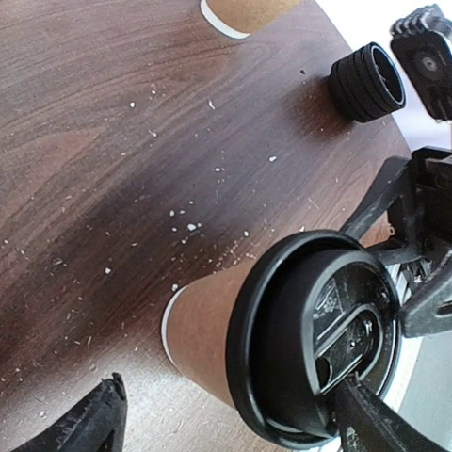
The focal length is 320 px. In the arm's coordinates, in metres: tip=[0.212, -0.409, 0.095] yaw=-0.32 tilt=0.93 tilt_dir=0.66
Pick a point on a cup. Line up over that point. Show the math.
Cup: pixel (235, 18)
Spot straight below the gripper: (230, 397)
Gap right in the image ≈ 0.047 m
Gap up in the image ≈ 0.282 m
Image right, in the arm's axes = (cos(yaw), sin(yaw)) = (cos(-0.32), sin(-0.32)) = (0.949, -0.315)
Image up, in the arm's axes = (-sin(yaw), cos(yaw)) = (0.315, 0.949)
Move = gap right × image right + gap up × image up = 0.047 × (0.949, -0.315) + 0.282 × (0.315, 0.949) = (0.133, 0.253) m
Goal = tip + move = (0.212, -0.409) + (0.133, 0.253) = (0.345, -0.156) m
Distance to move = √(0.133² + 0.253²) = 0.286 m
Lined up already (within 0.02 m)? 0.286 ≥ 0.02, so no
